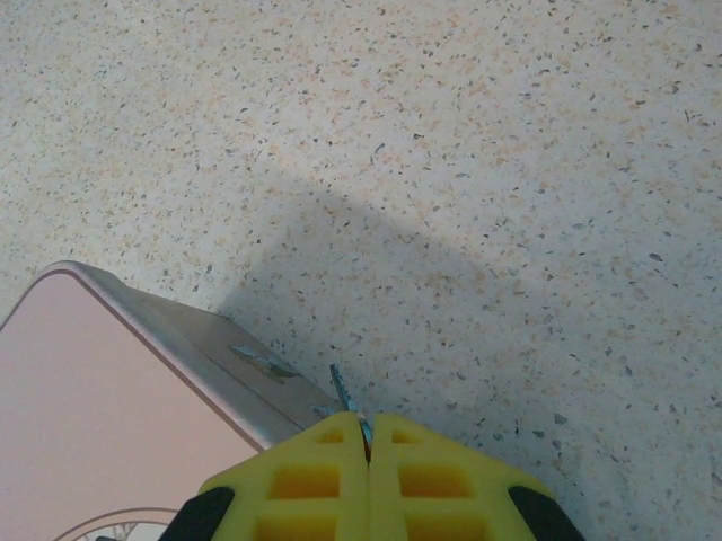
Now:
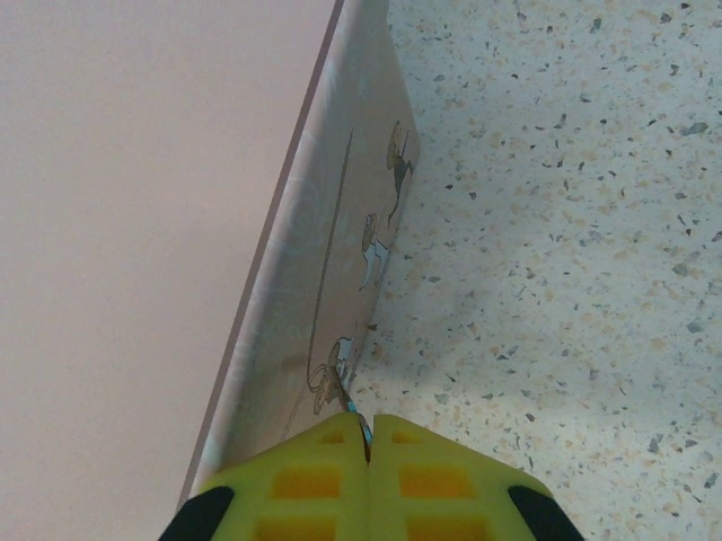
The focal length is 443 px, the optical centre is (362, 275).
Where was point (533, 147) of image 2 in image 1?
out of view
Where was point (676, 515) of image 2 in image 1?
out of view
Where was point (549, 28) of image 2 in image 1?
out of view
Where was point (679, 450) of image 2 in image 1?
out of view
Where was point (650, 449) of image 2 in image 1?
out of view
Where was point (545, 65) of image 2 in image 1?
out of view
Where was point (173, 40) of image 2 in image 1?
out of view
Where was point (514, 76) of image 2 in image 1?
out of view
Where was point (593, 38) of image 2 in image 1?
out of view
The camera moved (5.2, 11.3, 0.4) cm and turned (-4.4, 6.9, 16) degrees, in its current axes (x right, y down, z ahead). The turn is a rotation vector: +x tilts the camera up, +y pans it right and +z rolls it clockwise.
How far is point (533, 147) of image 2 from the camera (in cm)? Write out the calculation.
In image 1: out of view, so can't triangulate
Estimated depth: about 14.6 cm
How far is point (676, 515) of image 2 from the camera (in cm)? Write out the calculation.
In image 1: out of view, so can't triangulate
Estimated depth: about 12.5 cm
